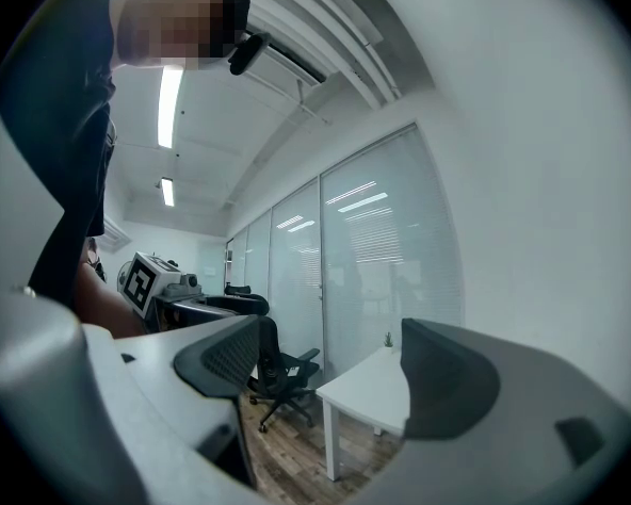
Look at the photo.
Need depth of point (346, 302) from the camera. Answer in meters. I'd say 1.233 meters.
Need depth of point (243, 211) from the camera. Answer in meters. I'd say 3.611 meters.
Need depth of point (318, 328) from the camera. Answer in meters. I'd say 1.413 meters.
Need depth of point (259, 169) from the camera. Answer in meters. I'd say 3.166 meters.
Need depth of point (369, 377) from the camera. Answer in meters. I'd say 0.629 meters.
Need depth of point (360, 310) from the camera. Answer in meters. I'd say 1.136 meters.
